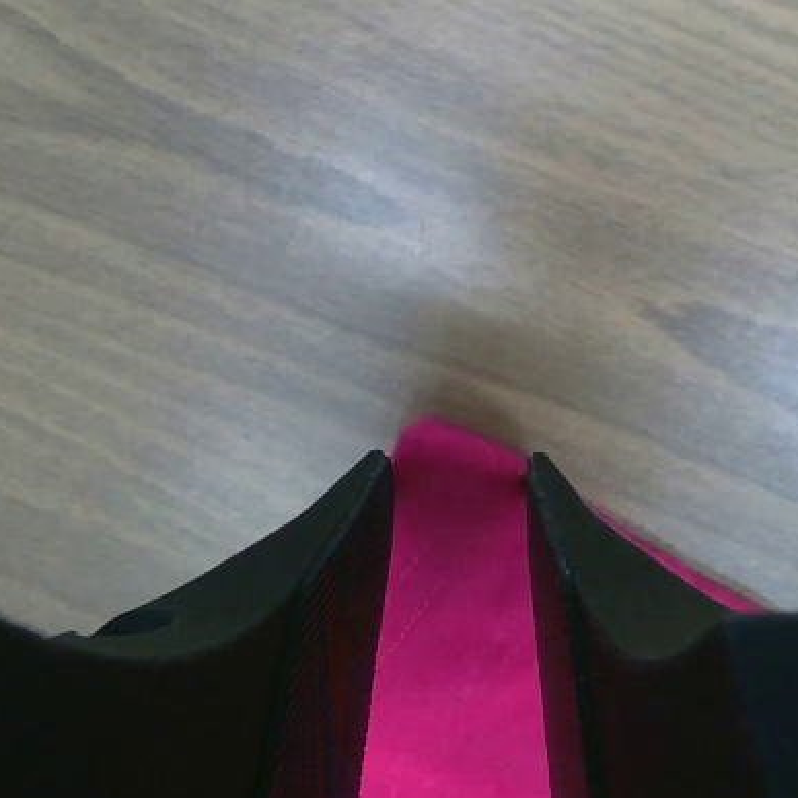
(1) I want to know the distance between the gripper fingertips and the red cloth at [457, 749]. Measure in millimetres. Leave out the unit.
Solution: 65
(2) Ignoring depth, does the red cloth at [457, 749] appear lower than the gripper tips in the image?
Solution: yes
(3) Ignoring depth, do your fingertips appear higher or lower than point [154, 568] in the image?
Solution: higher
